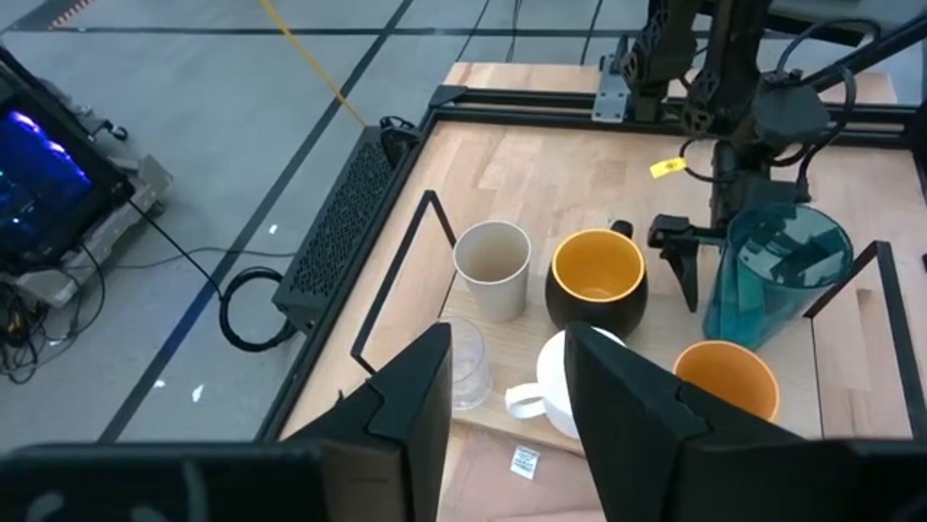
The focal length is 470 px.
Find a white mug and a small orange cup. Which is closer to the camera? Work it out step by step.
White mug: pixel (494, 244), depth ≈ 52.3 cm
Small orange cup: pixel (716, 364), depth ≈ 41.2 cm
Compare the depths: 41.2 < 52.3
Answer: small orange cup
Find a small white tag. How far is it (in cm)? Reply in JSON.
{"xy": [526, 456], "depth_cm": 51.1}
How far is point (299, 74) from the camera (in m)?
2.635
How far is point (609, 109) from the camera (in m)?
0.792
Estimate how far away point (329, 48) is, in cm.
275.5
